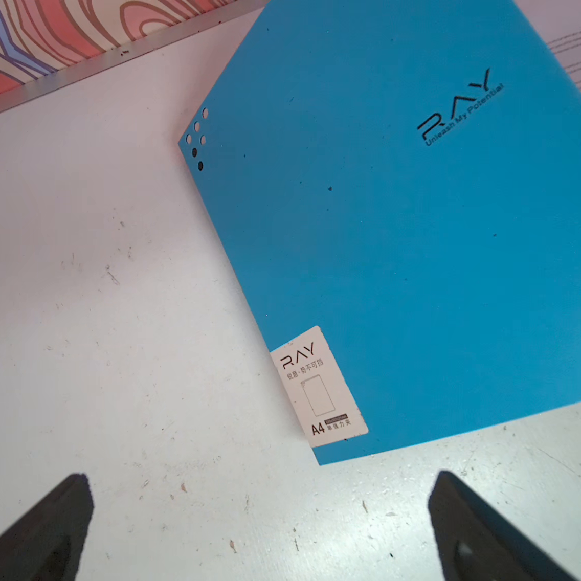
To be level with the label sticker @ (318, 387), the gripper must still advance 16 cm.
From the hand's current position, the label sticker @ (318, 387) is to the right.
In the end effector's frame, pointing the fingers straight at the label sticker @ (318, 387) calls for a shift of 5 cm right and 9 cm down.
